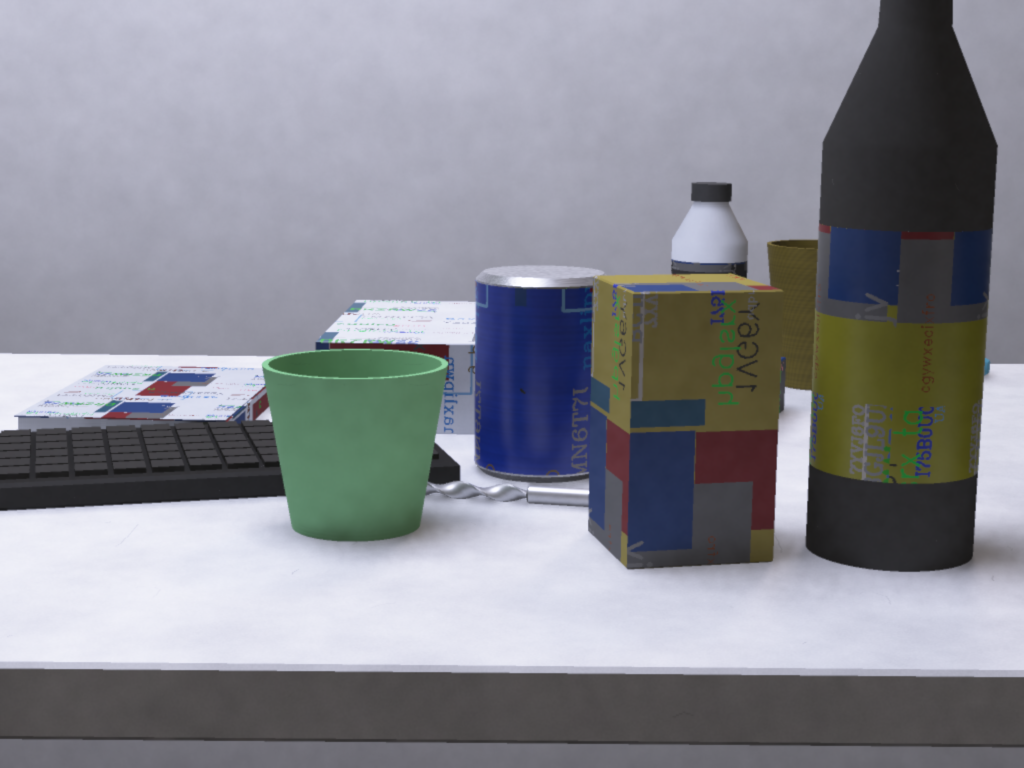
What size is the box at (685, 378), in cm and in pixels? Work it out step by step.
True span ≈ 13.1 cm
Endpoints: (682, 566), (688, 274)
Span in pixels = √((688 - 682)² + (566 - 274)²) = 292 px
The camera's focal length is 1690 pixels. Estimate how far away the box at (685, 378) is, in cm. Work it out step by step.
Depth = focal length · true span / span in pixels = 1690 · 13.1 / 292 = 75.8 cm
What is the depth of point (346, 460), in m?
0.774
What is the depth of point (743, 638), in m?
0.655
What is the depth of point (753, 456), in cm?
75.0
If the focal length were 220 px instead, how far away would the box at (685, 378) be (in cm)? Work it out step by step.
Depth = focal length · true span / span in pixels = 220 · 13.1 / 292 = 9.9 cm
